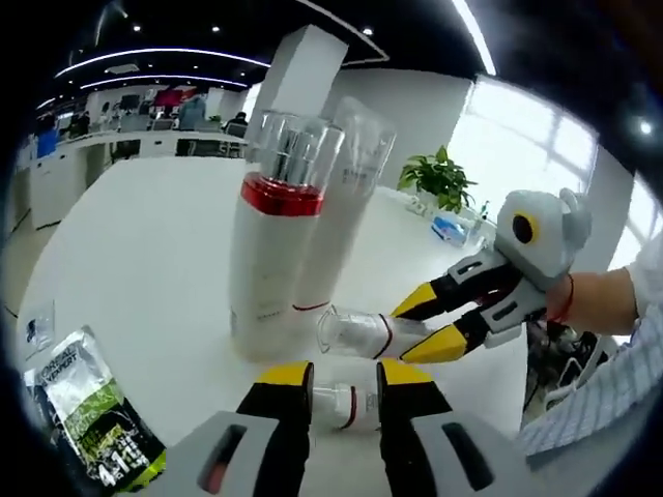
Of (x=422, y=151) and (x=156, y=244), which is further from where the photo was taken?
(x=422, y=151)

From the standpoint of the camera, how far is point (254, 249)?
0.106m

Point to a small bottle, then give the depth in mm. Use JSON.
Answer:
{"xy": [342, 406], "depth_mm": 114}

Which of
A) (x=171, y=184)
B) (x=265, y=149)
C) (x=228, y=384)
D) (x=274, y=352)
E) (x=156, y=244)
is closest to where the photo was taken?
(x=265, y=149)

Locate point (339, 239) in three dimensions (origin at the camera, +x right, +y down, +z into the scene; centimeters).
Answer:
(-0.2, -1.5, 15.0)

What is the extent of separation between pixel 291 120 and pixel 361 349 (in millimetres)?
147

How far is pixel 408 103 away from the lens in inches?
87.12

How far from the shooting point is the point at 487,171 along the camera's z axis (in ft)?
5.923

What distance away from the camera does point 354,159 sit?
0.410 feet

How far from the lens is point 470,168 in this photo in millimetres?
1924

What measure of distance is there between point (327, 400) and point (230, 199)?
41.1 cm

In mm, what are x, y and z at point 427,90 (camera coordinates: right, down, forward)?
(1094, -2196, 2000)

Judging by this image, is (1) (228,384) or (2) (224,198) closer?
(1) (228,384)

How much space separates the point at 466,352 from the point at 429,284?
2.74 inches

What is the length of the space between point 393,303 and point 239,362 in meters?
0.201

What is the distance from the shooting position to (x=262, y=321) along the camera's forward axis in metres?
0.130

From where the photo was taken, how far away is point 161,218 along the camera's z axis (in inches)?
9.74

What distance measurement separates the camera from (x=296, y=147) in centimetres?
9.2
